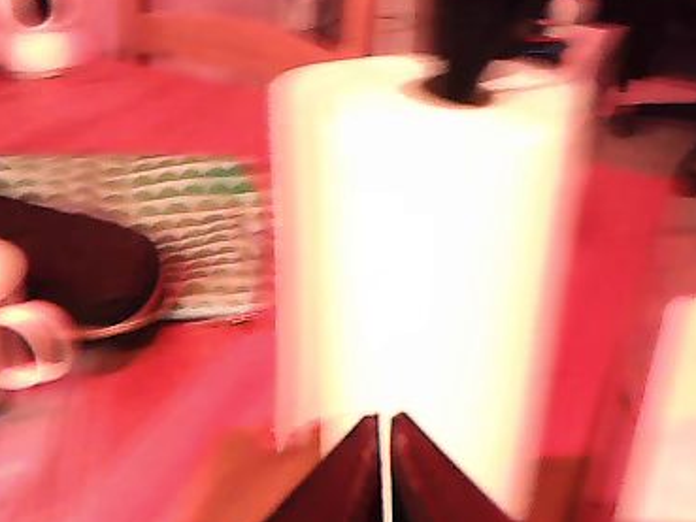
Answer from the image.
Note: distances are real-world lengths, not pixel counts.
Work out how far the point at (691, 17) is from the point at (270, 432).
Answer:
About 247.6 cm.
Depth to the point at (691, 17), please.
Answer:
About 255.4 cm.
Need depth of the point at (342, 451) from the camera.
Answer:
About 11.7 cm.
